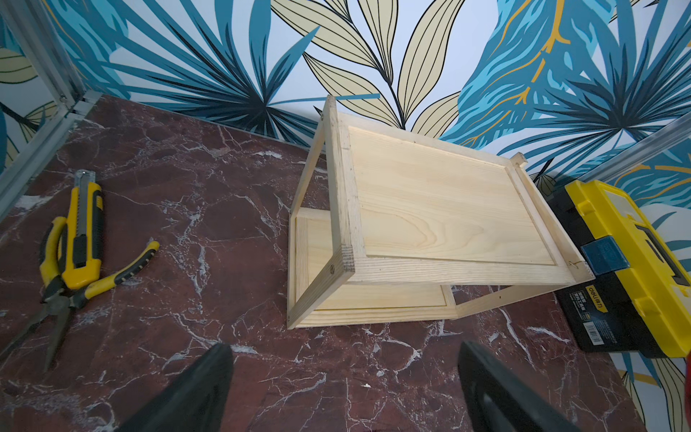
Does the distance from the fingertips to the yellow utility knife at [82, 242], in a straight line, come to more than 200 mm?
Yep

Is the yellow-handled pliers at [61, 303] to the left of the fingers?
Yep

